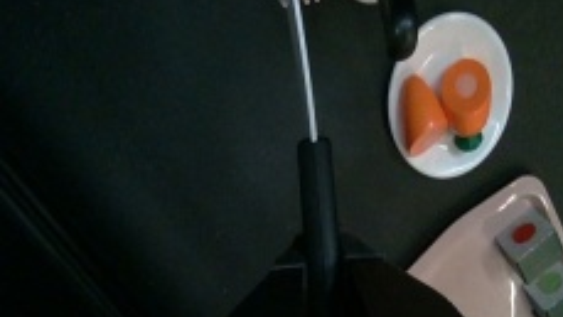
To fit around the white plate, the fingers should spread 97 millimeters.
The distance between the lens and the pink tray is 353 millimeters.
